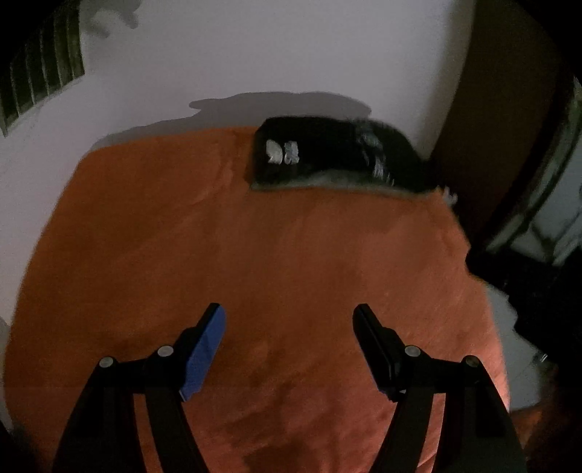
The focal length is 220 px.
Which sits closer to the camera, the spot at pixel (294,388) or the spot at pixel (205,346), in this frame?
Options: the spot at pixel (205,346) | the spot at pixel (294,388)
the spot at pixel (205,346)
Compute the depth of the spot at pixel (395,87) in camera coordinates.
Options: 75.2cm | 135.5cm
75.2cm
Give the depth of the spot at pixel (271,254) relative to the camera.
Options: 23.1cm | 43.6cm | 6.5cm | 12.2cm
43.6cm
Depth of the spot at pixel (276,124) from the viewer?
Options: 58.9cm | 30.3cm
58.9cm
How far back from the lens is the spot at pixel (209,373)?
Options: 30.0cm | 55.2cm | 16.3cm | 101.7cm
30.0cm
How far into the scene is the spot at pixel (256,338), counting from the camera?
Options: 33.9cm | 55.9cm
33.9cm
